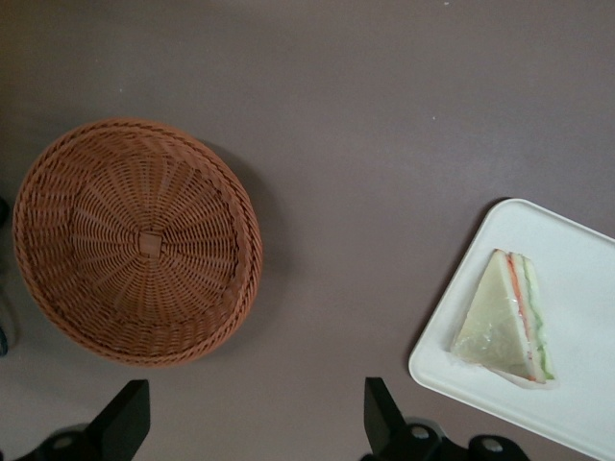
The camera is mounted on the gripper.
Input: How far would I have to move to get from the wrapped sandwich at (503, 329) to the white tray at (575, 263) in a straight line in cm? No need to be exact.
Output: 13
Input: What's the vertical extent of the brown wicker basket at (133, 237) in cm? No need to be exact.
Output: 6
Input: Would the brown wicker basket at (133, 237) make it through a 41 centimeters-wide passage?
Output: yes
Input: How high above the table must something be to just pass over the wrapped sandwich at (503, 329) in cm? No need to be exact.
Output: 11
